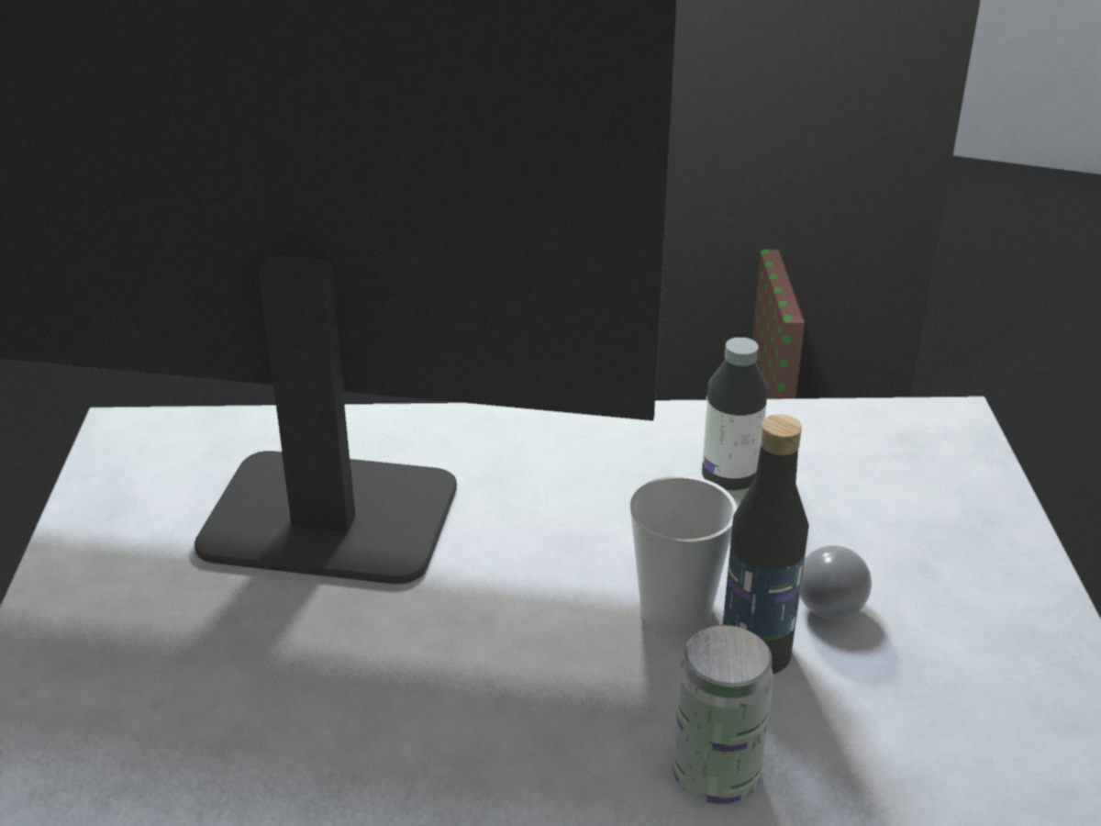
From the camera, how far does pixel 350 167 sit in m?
1.102

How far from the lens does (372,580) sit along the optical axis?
48.61 inches

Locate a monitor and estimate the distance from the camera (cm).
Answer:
(340, 228), 113.4 cm

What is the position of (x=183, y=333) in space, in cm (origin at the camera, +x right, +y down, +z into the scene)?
(-32.5, -7.0, 122.0)

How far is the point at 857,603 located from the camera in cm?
116.7

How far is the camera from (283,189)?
3.685ft

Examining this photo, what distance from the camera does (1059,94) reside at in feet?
12.514

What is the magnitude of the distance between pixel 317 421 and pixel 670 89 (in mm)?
429

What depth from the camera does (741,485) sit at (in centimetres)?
135.0

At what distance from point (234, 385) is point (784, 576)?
2.079 metres

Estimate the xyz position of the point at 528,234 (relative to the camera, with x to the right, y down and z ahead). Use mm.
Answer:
(-17, -143, 1108)

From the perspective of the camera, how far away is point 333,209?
1.126m

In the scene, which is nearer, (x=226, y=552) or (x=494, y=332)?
(x=494, y=332)

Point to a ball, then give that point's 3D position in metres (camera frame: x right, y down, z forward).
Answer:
(835, 582), at (0.239, 0.142, 1.159)

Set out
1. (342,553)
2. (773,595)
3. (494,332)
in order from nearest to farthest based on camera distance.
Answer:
(773,595) → (494,332) → (342,553)

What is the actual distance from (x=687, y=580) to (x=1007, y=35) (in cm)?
310.0

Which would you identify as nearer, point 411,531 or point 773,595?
point 773,595

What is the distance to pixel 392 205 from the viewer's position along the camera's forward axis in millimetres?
1114

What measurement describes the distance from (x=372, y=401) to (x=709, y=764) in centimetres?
199.7
